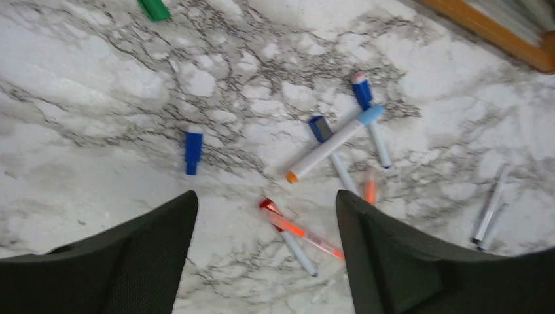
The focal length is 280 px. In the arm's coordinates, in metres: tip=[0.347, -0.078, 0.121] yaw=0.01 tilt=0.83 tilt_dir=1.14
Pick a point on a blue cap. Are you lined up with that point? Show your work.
Blue cap: at (193, 135)
Spot straight below the gripper: (217, 165)
Gap right in the picture: about -0.021 m
Gap up in the picture: about 0.026 m
Picture right, in the arm's axes = (cos(yaw), sin(yaw)) = (cos(0.01), sin(0.01)) = (1.000, 0.010)
Picture up, in the arm's axes = (-sin(yaw), cos(yaw)) = (-0.010, 1.000)
Move = gap right * picture right + gap up * picture up = -0.021 * (1.000, 0.010) + 0.026 * (-0.010, 1.000) = (-0.021, 0.026) m
Goal = tip + move = (0.347, -0.078) + (-0.021, 0.026) = (0.326, -0.052) m
Length of the move = sqrt((-0.021)^2 + 0.026^2) = 0.033 m
Lined up (within 0.02 m)? 0.033 >= 0.02, so no
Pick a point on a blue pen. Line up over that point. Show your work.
Blue pen: at (359, 82)
Spot straight below the gripper: (217, 165)
Gap right in the picture: about 0.138 m
Gap up in the picture: about 0.075 m
Picture right, in the arm's axes = (cos(yaw), sin(yaw)) = (cos(0.01), sin(0.01)) = (1.000, 0.010)
Picture up, in the arm's axes = (-sin(yaw), cos(yaw)) = (-0.010, 1.000)
Move = gap right * picture right + gap up * picture up = 0.138 * (1.000, 0.010) + 0.075 * (-0.010, 1.000) = (0.137, 0.076) m
Goal = tip + move = (0.347, -0.078) + (0.137, 0.076) = (0.484, -0.002) m
Length of the move = sqrt(0.137^2 + 0.076^2) = 0.157 m
Lined up already (within 0.02 m)? 0.157 >= 0.02, so no
